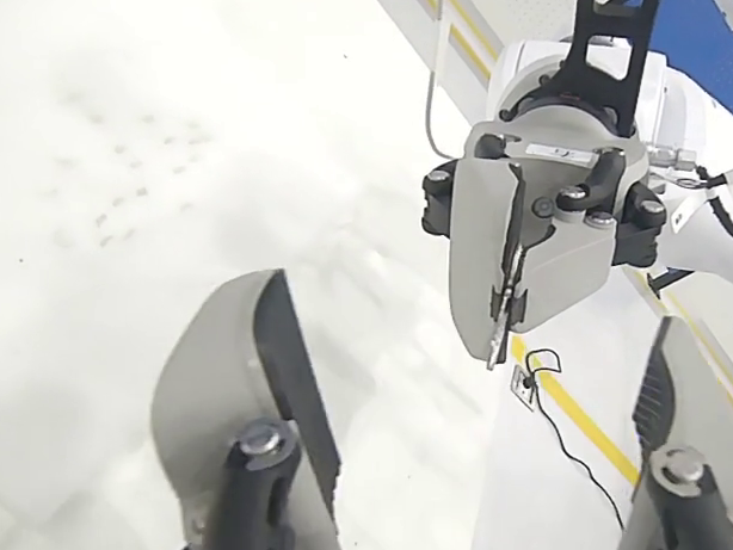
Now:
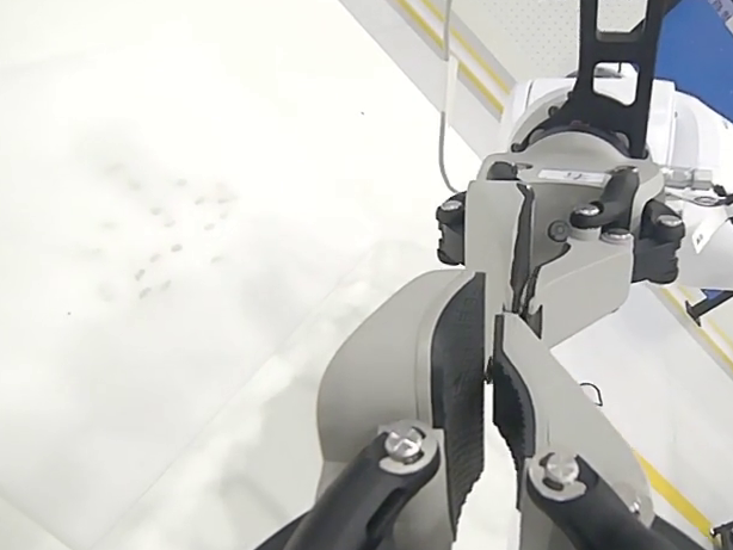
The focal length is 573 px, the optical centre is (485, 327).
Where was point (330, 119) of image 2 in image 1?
[310, 60]
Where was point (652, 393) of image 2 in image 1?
[608, 362]
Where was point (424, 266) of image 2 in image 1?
[403, 226]
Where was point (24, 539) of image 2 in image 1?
out of view
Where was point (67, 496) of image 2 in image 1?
[17, 463]
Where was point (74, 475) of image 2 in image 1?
[25, 440]
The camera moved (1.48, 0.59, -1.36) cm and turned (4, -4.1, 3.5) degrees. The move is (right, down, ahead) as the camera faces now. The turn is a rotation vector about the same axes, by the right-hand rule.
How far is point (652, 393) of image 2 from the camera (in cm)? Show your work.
Same point in image 1: (608, 362)
Lens distortion: small
Corrected for the turn = (608, 362) rotated by (-4, 4.1, -3.5) degrees = (656, 394)
Disparity in x = 656 − 652 = 4 px, too small to triangulate
Depth by eye ≈ 272.3 cm
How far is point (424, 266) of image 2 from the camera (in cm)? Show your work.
Same point in image 1: (403, 226)
Lens distortion: small
Corrected for the turn = (403, 226) rotated by (-4, 4.1, -3.5) degrees = (440, 271)
Disparity in x = 440 − 424 = 16 px
Pixels from centre = 440 − 485 = -45 px
Depth = (focal length × move right − pixels from centre × move ahead) ÷ disparity = (573 × 1.48 − (-45) × (-1.36)) ÷ 16 = (848.04 − 61.2) ÷ 16 = 786.84 ÷ 16 = 49.2 cm
